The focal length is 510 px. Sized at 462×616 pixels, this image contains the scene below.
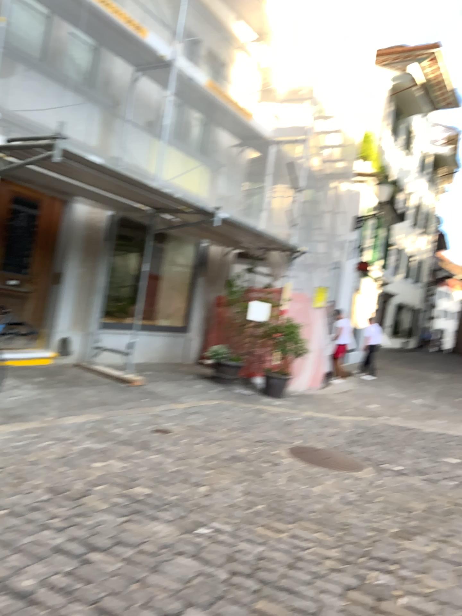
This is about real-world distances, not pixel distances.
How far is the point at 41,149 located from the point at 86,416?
2.47m

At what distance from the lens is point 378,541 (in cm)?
304

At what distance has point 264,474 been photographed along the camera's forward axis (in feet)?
13.1

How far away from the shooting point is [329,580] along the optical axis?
2.55 metres

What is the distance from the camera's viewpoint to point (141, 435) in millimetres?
4562

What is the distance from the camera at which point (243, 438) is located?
496 cm

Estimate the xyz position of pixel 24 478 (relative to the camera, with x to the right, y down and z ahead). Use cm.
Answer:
(-132, 114, 329)

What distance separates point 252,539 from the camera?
2873 millimetres

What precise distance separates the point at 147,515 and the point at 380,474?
86.3 inches

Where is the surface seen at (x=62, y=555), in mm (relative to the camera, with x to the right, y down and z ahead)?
(-796, 1210, 2441)

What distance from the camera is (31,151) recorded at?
14.4 feet

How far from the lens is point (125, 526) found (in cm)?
281

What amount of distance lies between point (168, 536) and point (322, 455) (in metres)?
2.27

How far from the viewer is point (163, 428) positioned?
16.1ft

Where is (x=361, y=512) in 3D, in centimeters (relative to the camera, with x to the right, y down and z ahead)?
(88, 142, 345)
